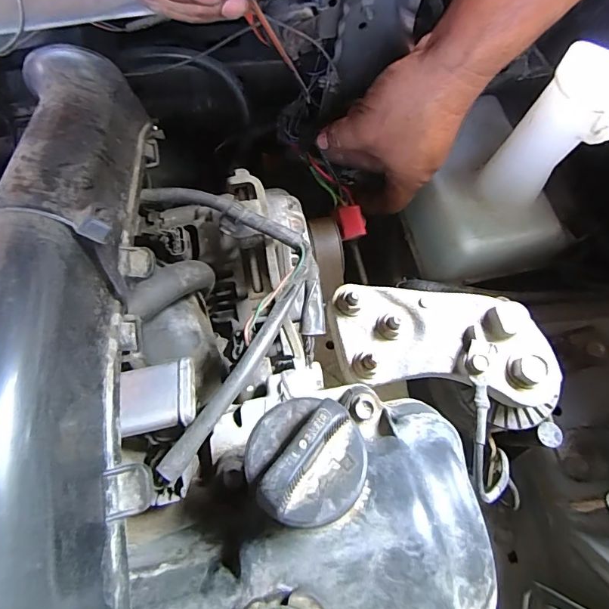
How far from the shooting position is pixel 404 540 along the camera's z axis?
17.9 cm

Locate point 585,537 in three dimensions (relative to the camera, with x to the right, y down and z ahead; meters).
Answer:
(0.209, 0.171, 0.342)

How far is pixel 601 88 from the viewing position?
0.779 ft

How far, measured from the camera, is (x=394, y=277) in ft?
1.385

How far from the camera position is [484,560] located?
191mm

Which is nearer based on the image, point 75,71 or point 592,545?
point 75,71

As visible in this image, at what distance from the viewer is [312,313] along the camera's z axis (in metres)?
0.249

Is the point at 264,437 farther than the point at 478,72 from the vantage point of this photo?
No

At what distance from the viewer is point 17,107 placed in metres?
0.314

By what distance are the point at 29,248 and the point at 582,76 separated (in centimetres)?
29.4

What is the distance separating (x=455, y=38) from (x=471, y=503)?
0.848ft

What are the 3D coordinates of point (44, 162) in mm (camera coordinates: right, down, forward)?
(-89, -49, 139)

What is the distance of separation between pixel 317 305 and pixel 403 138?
0.143m

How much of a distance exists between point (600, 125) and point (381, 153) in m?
0.135

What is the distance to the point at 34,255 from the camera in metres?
0.117

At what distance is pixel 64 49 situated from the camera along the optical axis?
0.556ft

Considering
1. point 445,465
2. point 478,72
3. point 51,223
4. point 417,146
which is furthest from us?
point 417,146

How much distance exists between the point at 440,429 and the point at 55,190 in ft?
0.642

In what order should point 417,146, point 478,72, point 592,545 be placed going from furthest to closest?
point 592,545
point 417,146
point 478,72

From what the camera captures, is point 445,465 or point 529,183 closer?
point 445,465

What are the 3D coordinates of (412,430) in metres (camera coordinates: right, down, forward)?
(0.052, 0.060, 0.215)

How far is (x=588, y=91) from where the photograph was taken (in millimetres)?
240

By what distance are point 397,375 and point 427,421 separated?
64mm
